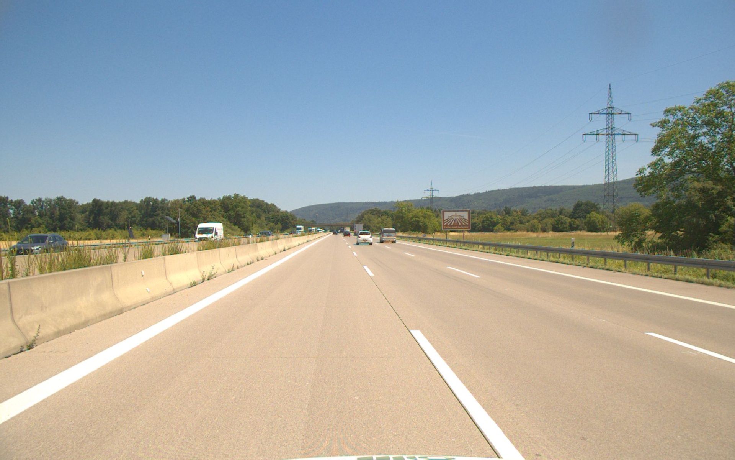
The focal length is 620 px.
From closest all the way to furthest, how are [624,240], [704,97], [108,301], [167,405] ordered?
[167,405] < [108,301] < [704,97] < [624,240]

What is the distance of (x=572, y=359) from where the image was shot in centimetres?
772

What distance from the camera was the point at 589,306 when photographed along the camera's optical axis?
13329mm

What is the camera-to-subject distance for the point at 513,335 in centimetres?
937

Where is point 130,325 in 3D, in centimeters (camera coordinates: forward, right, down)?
(993, -391, 152)

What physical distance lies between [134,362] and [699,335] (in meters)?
8.17

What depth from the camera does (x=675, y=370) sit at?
7.02 meters

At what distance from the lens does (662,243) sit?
41623 millimetres

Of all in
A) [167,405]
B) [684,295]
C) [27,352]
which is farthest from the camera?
[684,295]

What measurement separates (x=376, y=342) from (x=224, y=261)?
578 inches

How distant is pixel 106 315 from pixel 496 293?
31.0ft

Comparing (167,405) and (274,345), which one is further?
(274,345)

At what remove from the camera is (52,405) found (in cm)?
538

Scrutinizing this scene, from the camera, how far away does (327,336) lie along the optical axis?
357 inches

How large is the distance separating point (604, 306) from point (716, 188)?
83.8 ft

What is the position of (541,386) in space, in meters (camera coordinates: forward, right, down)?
(6.22, 1.69, 1.53)

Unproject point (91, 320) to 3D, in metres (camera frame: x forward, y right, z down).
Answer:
(9.77, -4.45, 1.42)

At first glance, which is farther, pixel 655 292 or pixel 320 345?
pixel 655 292

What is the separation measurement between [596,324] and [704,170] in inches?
1234

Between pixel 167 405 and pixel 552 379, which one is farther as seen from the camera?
pixel 552 379

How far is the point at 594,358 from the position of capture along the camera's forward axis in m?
7.73

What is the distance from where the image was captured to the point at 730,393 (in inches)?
239

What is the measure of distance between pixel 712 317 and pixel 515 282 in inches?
315
